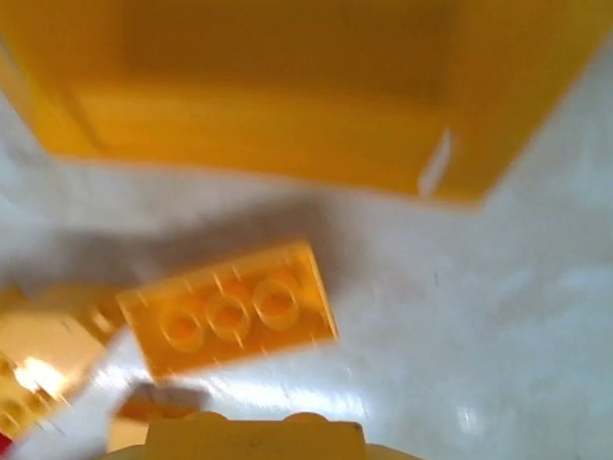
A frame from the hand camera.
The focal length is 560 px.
Operator: What is the real-world size of the orange brick at (x=231, y=308) at its longest?
Robot: 0.064 m.
Operator: Does a 0.015 m opening suffice to grasp the orange brick at (x=231, y=308) across its width? True or false?
Robot: False.
